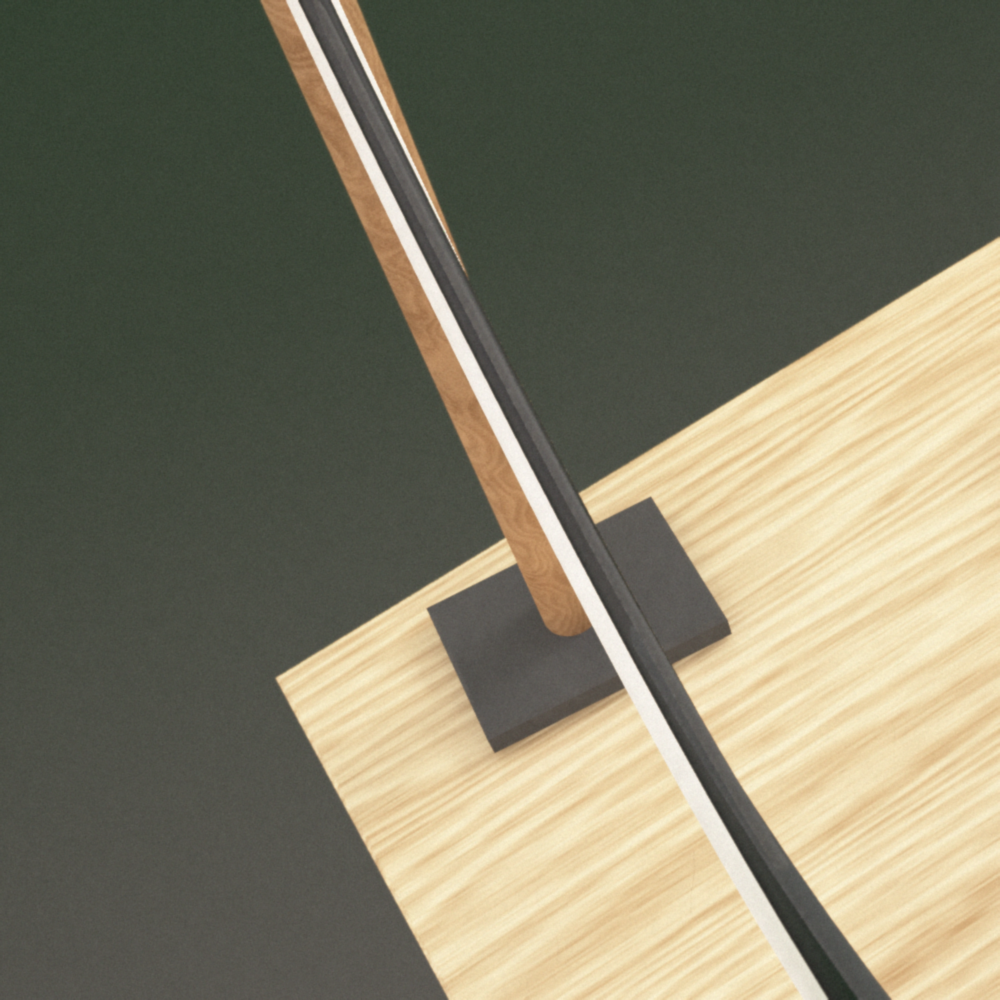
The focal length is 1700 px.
Input: Quick sanity check: pixel (666,603) more than 10 inches out from the camera? Yes or no?
Output: Yes
Input: Quick sanity check: pixel (676,646) more than 17 inches out from the camera? Yes or no?
Output: Yes
Input: Quick sanity check: pixel (423,229) more than 40 inches out from the camera? Yes or no?
Output: No
